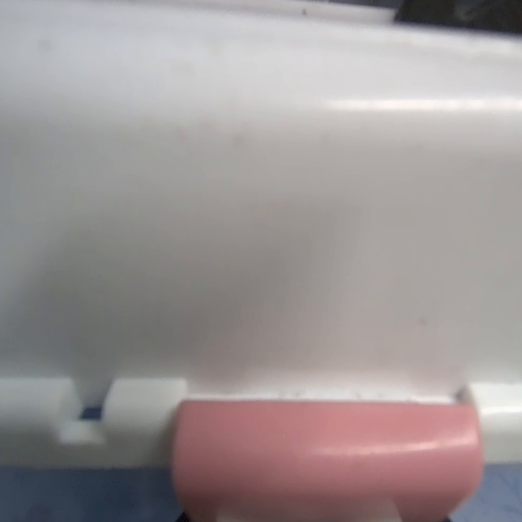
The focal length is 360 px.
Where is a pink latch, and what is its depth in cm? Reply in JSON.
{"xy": [272, 462], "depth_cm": 5.6}
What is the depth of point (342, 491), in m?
0.06
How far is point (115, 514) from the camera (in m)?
0.10
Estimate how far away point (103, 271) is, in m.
0.05
